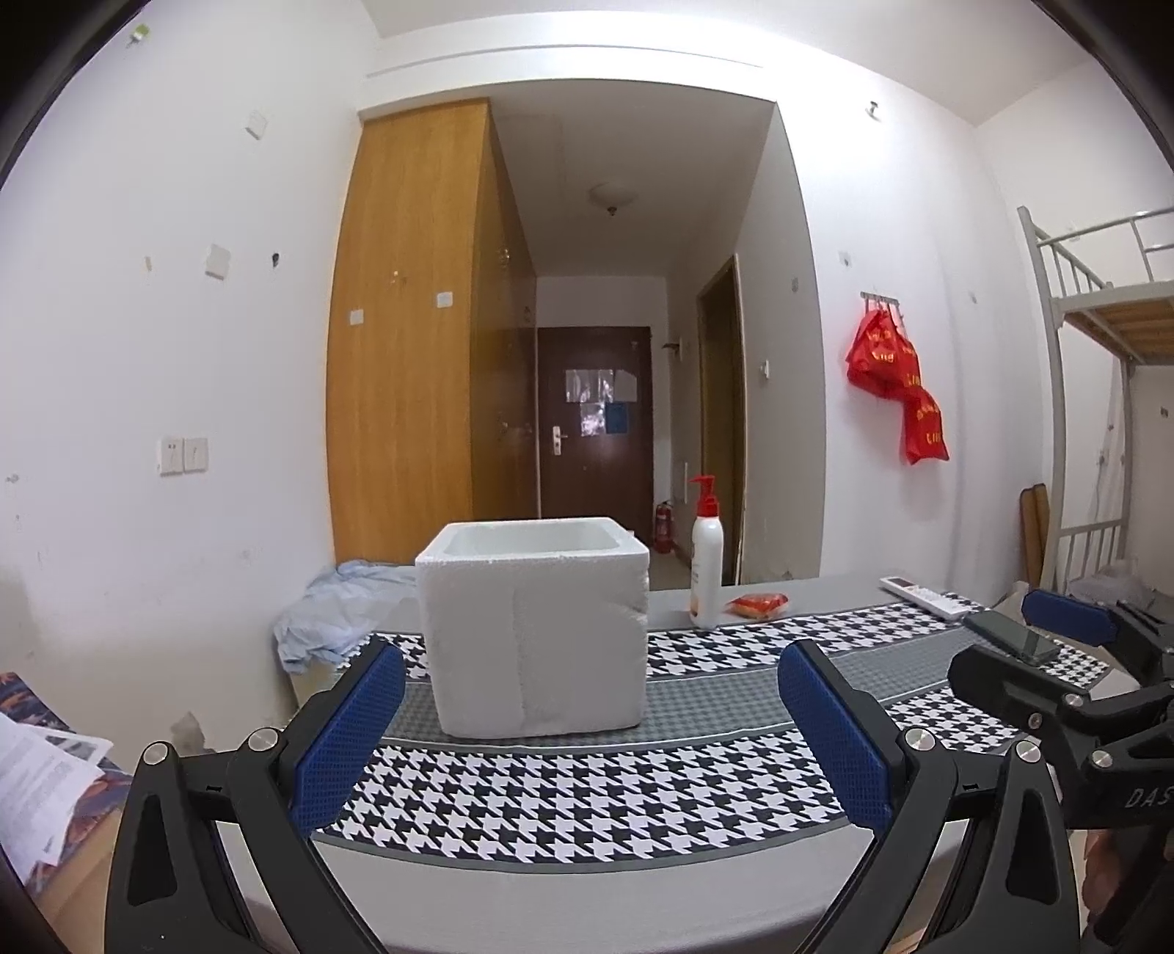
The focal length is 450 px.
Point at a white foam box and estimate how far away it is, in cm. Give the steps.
Pixel: (532, 610)
Endpoints: (423, 633), (646, 623)
Span in pixels = √((646 − 423)² + (633 − 623)²) = 223 px
Actual span ≈ 17.4 cm
Depth = focal length × actual span ÷ span in pixels = 450 × 17.4 ÷ 223 = 35.1 cm
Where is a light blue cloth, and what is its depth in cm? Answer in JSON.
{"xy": [356, 597], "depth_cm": 132.4}
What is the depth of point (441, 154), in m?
1.34
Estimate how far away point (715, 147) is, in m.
1.70
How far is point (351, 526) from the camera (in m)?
1.55
